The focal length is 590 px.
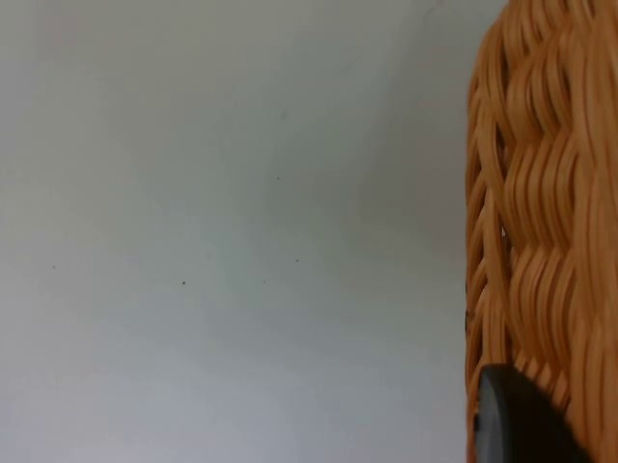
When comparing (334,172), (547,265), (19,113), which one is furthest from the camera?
(334,172)

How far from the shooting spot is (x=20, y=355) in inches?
9.21

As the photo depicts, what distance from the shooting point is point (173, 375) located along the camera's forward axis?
0.261 metres

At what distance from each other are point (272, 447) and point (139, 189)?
0.135 m

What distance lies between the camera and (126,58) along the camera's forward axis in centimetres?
25.6

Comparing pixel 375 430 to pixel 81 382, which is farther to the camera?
pixel 375 430

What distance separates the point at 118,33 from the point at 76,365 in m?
0.141

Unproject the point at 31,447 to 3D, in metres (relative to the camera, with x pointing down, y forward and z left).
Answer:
(0.081, 0.235, 0.111)

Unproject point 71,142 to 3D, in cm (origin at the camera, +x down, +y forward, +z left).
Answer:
(-4.1, 24.5, 9.9)

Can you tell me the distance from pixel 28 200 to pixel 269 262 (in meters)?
0.107

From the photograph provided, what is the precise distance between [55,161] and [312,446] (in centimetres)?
17.6

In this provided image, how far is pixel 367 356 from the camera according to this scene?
30.9 centimetres

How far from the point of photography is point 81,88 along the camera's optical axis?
0.811 ft

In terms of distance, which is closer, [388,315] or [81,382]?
[81,382]

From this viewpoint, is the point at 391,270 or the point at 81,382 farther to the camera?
the point at 391,270

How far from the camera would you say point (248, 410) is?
27.7 centimetres

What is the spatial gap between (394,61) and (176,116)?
0.416 feet

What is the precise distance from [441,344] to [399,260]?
0.180 feet

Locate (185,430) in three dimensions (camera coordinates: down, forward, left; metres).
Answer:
(0.083, 0.263, 0.056)

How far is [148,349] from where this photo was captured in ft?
0.842

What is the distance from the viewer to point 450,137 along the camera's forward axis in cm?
33.9

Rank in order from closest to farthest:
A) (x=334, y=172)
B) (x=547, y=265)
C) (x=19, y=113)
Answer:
(x=547, y=265) < (x=19, y=113) < (x=334, y=172)

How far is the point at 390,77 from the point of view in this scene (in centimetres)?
32.1
